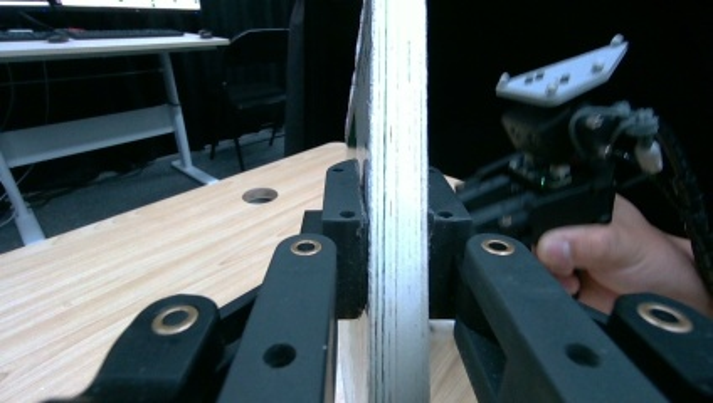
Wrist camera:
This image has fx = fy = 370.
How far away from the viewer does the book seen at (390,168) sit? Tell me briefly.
The camera is 7.7 cm from the book seen at (390,168).
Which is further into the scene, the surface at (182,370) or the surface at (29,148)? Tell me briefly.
The surface at (29,148) is the more distant one.
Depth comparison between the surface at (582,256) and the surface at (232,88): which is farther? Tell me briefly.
The more distant is the surface at (232,88).
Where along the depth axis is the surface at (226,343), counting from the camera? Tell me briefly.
The depth is 6.5 cm.
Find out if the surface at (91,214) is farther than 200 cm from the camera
No.
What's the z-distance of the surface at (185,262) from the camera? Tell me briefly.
That's 37.6 cm.
